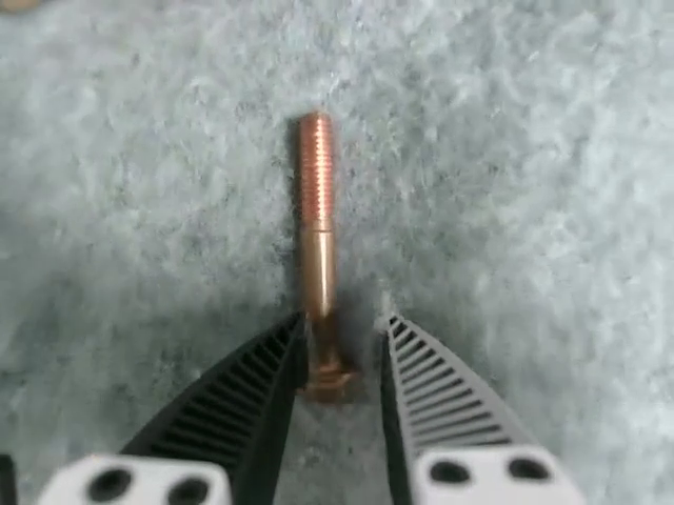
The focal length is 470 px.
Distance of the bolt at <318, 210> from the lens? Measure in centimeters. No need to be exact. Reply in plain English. From the viewpoint of this photo, the bolt at <318, 210> is 12 cm away.
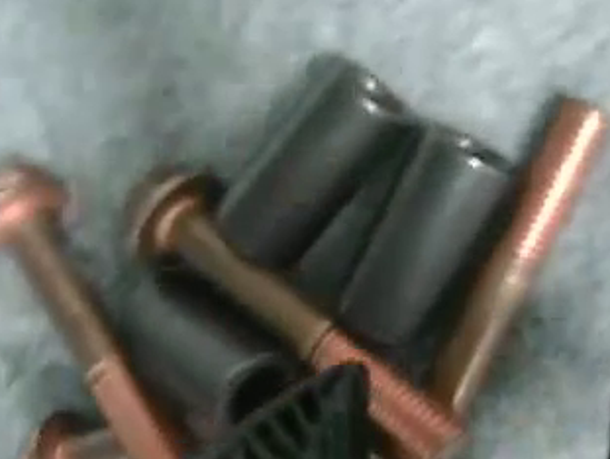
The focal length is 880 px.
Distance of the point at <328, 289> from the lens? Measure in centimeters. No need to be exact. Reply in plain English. From the viewpoint of this photo, the point at <328, 289> is 16 cm away.
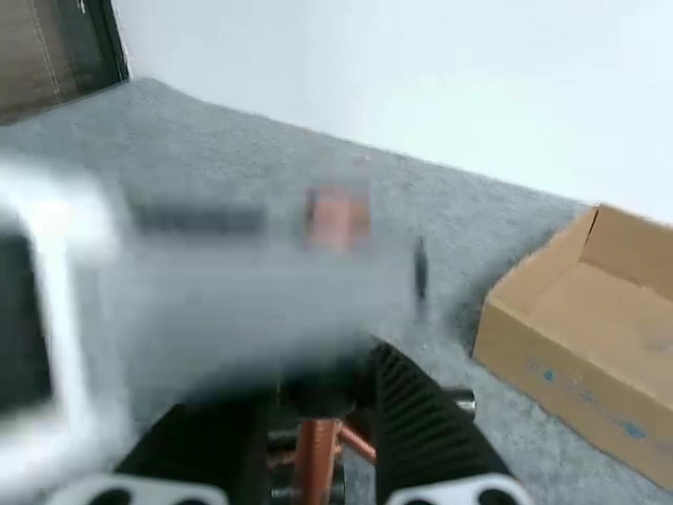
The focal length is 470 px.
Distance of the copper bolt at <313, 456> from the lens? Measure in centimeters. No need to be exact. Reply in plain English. From the viewpoint of this photo, the copper bolt at <313, 456> is 12 cm away.
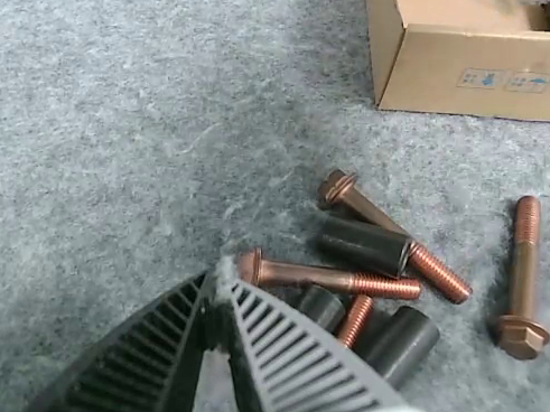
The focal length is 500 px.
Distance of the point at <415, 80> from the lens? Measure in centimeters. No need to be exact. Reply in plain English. From the viewpoint of this photo, the point at <415, 80> is 24 cm away.
